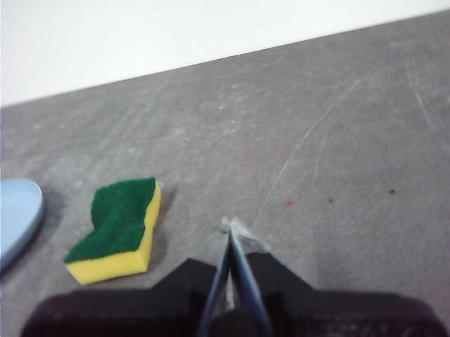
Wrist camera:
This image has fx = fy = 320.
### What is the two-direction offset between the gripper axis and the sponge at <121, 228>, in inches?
3.8 inches to the left, 3.1 inches down

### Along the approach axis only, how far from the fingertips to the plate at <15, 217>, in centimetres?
about 21.9 centimetres

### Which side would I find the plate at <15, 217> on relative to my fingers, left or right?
left

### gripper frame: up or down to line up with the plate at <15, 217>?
down

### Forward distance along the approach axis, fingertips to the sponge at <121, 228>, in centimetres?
about 12.8 centimetres

